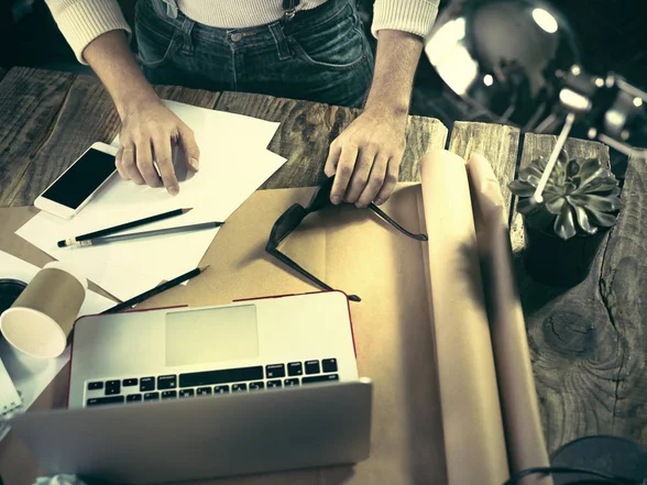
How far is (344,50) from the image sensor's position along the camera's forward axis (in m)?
1.34

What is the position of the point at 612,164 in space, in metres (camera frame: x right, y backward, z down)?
(0.49, -1.11, -0.13)

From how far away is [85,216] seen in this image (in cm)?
103

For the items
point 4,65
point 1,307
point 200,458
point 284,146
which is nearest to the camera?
point 200,458

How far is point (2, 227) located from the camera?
1.01 meters

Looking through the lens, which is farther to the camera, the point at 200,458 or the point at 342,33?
the point at 342,33

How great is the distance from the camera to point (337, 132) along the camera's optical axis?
3.68ft

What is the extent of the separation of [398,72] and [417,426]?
2.10 ft

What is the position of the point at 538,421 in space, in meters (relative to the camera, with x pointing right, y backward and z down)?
(0.24, -0.73, 0.20)

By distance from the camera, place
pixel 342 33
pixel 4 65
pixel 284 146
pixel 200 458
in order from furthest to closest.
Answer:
1. pixel 4 65
2. pixel 342 33
3. pixel 284 146
4. pixel 200 458

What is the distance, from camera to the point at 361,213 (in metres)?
1.00

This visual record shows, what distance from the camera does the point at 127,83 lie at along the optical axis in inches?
45.7

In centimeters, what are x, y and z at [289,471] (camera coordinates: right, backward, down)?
(-4, -77, 27)

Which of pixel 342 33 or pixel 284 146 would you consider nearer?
pixel 284 146

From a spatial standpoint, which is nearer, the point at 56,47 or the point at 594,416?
the point at 594,416

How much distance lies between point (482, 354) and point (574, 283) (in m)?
0.21

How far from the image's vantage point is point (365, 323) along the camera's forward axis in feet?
2.88

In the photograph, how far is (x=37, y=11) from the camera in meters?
2.20

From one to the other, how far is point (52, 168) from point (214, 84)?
39 cm

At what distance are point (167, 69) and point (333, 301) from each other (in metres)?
0.74

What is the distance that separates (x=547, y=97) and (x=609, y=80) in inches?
2.2

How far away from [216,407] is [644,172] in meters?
0.76

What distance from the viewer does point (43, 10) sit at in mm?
2208
